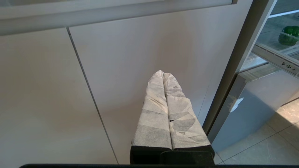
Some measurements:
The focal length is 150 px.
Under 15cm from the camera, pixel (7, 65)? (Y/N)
N
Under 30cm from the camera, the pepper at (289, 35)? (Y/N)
N
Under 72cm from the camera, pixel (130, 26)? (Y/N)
Y
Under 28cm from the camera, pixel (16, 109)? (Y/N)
N
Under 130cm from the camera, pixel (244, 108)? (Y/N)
Y
